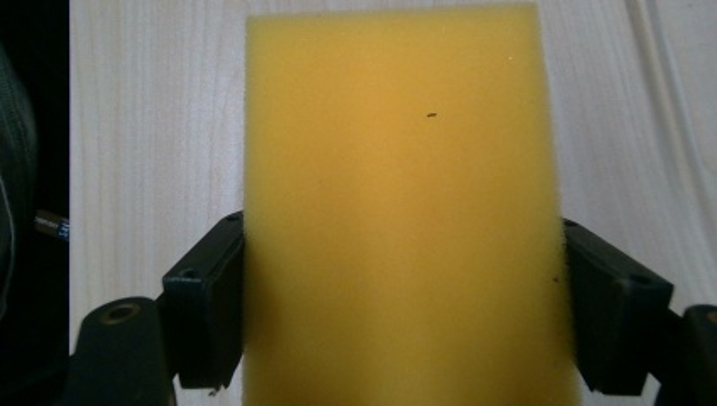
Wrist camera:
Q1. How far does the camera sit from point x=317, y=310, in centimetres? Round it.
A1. About 8 centimetres.

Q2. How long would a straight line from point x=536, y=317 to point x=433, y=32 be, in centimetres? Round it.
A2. Just about 6 centimetres.

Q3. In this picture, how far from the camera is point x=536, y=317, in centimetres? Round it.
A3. Its depth is about 7 centimetres.

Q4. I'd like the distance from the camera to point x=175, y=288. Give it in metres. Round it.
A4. Maybe 0.06 metres.

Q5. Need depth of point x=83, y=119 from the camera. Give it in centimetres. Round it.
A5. Point x=83, y=119 sits about 14 centimetres away.

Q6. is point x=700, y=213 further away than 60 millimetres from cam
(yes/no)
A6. yes

